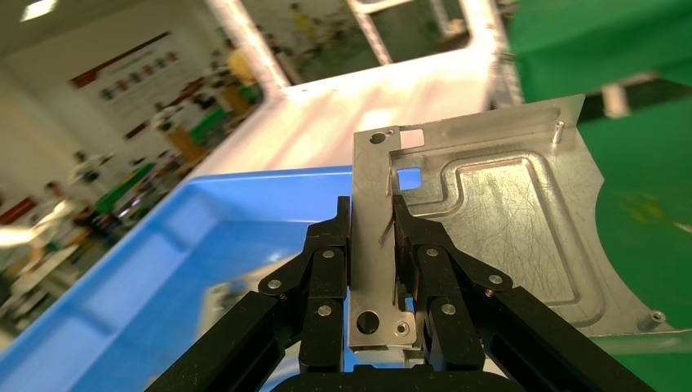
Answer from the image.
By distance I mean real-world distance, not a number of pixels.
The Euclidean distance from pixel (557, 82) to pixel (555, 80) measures 1.2 centimetres.
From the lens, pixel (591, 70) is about 130.8 centimetres away.
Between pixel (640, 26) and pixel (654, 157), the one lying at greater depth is pixel (640, 26).
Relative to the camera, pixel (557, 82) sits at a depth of 138.2 centimetres.
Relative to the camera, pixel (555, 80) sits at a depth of 138.0 centimetres.
